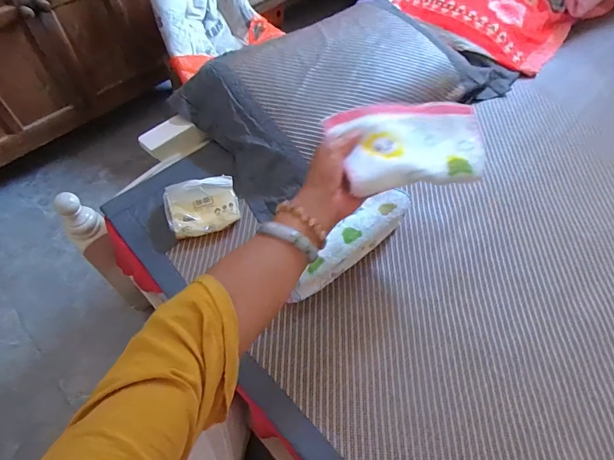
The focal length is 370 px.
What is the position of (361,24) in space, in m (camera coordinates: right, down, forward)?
(0.120, -0.469, 0.845)

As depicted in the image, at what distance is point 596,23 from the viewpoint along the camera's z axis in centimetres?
113.0

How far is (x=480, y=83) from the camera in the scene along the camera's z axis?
2.925ft

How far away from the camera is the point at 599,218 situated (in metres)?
0.732

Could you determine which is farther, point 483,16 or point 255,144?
point 483,16

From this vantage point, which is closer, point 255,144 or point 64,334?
point 255,144

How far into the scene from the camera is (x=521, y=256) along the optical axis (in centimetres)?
69.2

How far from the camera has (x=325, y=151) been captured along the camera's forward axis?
42.0 cm

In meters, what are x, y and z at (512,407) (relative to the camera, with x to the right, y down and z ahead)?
(0.288, 0.251, 0.542)

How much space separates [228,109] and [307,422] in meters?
0.562

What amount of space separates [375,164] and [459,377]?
347mm

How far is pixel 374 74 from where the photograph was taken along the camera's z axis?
78.1 cm

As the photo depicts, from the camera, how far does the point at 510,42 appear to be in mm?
978

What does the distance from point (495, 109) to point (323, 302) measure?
0.614 m

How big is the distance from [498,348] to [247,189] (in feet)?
1.660

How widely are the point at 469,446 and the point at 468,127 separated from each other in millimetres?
443

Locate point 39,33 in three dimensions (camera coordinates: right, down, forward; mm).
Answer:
(-819, -602, 1059)

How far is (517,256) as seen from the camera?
0.692 metres

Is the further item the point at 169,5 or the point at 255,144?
the point at 169,5

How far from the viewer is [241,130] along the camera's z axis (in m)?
0.705

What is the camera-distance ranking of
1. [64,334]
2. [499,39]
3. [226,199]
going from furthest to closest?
[64,334]
[499,39]
[226,199]

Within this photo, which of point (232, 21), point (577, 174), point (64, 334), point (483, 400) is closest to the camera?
point (483, 400)

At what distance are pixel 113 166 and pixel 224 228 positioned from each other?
0.886 metres
